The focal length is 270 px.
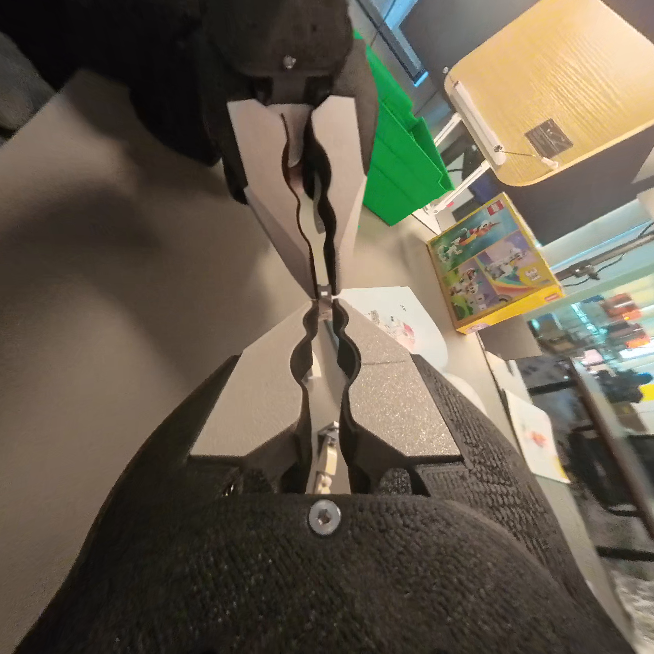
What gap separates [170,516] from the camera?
5.4 cm

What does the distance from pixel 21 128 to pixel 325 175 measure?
0.534ft

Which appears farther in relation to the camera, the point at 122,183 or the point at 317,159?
the point at 122,183

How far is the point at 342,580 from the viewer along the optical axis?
43mm

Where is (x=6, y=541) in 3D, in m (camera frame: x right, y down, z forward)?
(-0.105, 0.071, 0.090)

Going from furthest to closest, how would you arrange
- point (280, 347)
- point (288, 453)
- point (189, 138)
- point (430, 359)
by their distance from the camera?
1. point (430, 359)
2. point (189, 138)
3. point (280, 347)
4. point (288, 453)

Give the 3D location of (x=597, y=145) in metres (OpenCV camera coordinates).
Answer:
(0.407, -0.273, 0.412)

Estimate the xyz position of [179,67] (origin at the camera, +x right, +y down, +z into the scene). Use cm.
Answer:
(-10.1, -17.8, 18.9)

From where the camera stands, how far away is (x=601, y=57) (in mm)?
436

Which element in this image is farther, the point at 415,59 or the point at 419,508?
the point at 415,59

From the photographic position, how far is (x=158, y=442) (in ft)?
0.222

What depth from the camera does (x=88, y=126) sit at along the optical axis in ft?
0.561

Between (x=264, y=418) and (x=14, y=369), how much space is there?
0.112m

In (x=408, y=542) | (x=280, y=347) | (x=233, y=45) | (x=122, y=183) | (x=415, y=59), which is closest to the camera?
(x=408, y=542)

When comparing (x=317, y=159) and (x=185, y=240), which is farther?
(x=185, y=240)

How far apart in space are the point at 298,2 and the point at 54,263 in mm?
173

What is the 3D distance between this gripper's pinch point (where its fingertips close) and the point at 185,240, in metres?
0.109

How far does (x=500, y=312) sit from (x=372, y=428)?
1.388 feet

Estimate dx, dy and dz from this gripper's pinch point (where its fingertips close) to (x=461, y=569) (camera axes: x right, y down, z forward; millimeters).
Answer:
(22, 52, -109)

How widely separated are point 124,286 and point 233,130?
0.097 metres

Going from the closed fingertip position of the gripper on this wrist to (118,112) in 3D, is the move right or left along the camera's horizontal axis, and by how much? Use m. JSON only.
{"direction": "left", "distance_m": 0.145}

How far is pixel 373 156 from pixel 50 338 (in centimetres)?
35.5

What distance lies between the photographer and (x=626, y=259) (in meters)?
3.901

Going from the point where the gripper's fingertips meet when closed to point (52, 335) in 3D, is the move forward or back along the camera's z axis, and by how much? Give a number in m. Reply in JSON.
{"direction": "back", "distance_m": 0.034}

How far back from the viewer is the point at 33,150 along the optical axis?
0.145m

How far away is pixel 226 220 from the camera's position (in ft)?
0.710

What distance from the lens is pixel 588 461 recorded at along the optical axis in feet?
6.982
